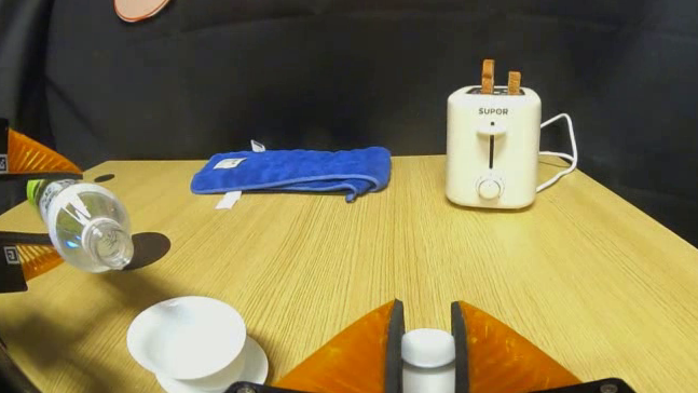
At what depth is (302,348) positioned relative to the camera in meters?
0.252

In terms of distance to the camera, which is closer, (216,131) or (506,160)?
(506,160)

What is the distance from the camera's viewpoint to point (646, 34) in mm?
412

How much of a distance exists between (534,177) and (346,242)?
0.270 meters

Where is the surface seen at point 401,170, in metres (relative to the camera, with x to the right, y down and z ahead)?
(0.100, -0.057, 0.651)

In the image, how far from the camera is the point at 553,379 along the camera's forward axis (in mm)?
79

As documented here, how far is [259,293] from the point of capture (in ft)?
1.070

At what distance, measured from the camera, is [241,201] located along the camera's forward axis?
56.0cm

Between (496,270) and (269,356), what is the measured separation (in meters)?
0.234

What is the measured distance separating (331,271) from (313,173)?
260 millimetres

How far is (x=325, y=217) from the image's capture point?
0.493 metres

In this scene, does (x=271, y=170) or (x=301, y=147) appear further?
(x=301, y=147)

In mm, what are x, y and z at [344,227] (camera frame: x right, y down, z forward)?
(-6, 46, 457)

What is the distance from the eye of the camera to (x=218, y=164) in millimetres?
654

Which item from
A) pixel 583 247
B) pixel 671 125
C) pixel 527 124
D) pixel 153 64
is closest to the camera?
pixel 583 247

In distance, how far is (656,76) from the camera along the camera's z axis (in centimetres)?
43.9

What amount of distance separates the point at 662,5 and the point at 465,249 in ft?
2.225

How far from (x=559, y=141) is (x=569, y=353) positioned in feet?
1.854

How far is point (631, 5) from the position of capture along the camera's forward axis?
399 mm

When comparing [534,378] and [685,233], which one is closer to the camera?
[534,378]

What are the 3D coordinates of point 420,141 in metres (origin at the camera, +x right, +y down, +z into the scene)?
(0.144, -0.125, 0.685)

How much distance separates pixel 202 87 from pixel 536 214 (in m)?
0.712

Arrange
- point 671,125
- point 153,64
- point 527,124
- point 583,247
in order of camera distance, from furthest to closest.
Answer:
point 153,64
point 671,125
point 527,124
point 583,247
